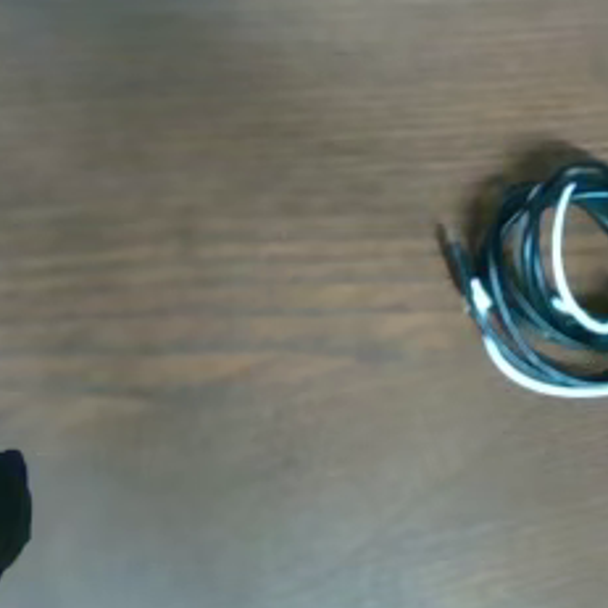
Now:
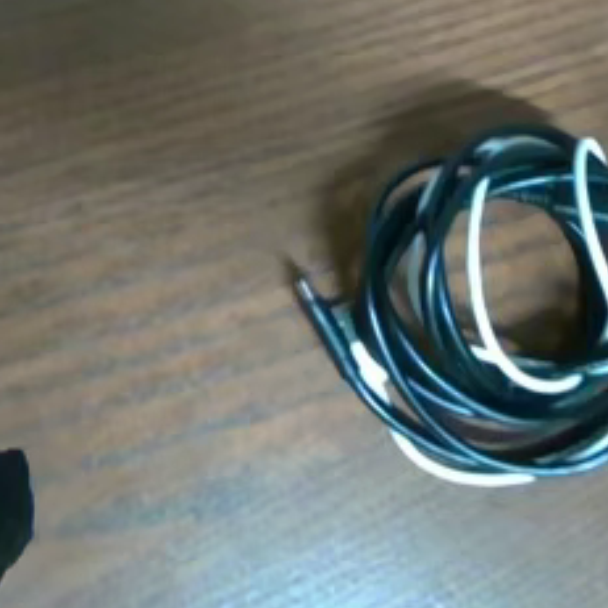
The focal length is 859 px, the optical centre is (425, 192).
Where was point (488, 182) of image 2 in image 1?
[571, 189]
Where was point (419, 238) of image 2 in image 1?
[525, 215]
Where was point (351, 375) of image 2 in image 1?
[466, 300]
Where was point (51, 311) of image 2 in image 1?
[298, 219]
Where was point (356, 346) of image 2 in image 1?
[475, 282]
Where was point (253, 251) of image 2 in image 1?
[420, 214]
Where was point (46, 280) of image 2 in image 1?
[299, 201]
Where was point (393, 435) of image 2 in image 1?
[486, 343]
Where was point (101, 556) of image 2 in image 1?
[301, 366]
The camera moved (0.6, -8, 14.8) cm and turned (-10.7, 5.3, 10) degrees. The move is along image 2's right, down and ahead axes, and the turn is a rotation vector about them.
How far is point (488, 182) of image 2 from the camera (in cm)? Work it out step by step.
In image 1: (571, 189)
Lens distortion: small
With the camera's turn undone = (571, 189) rotated by (10.7, -5.3, -10) degrees = (476, 9)
Disparity in y = 9 - 182 = -173 px
Pixels from centre = 9 - 192 = -183 px
Depth = (focal length · move down - pixels from centre · move ahead) / disparity = (859 · (-8) - (-183) · 14.8) / (-173) = (-6872 - (-2708.4)) / (-173) = -4163.6 / (-173) = 24.1 cm
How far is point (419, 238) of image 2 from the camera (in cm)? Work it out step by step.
In image 1: (525, 215)
Lens distortion: small
With the camera's turn undone = (525, 215) rotated by (10.7, -5.3, -10) degrees = (435, 43)
Disparity in y = 43 - 238 = -195 px
Pixels from centre = 43 - 192 = -149 px
Depth = (focal length · move down - pixels from centre · move ahead) / disparity = (859 · (-8) - (-149) · 14.8) / (-195) = (-6872 - (-2205.2)) / (-195) = -4666.8 / (-195) = 23.9 cm
